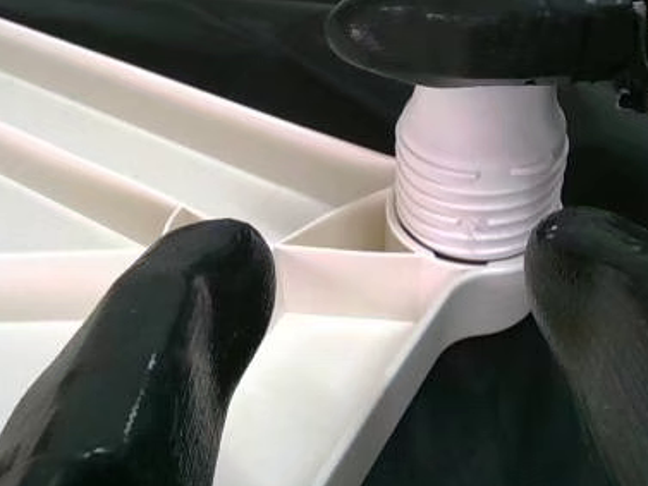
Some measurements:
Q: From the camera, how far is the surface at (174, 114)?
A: Somewhere near 256 millimeters.
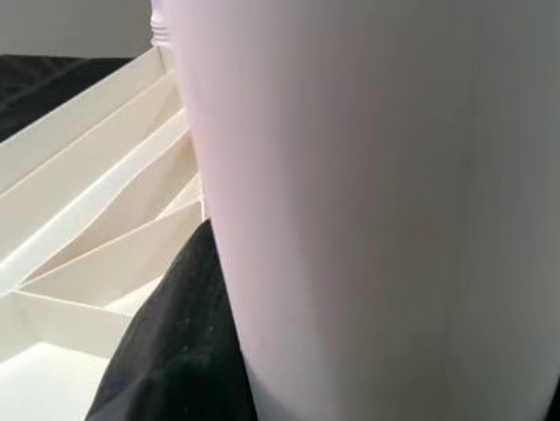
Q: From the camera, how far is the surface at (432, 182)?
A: Somewhere near 50 millimeters.
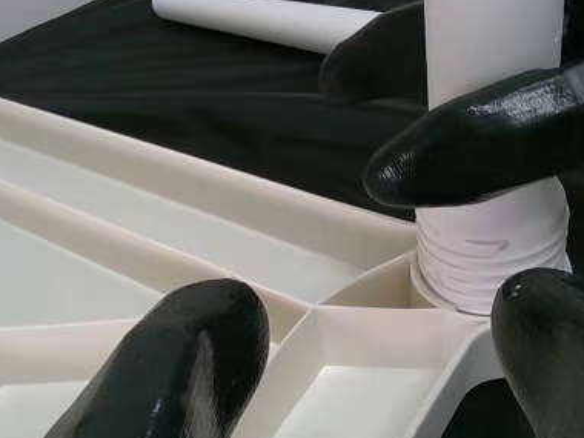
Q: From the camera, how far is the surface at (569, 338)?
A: Somewhere near 75 millimeters.
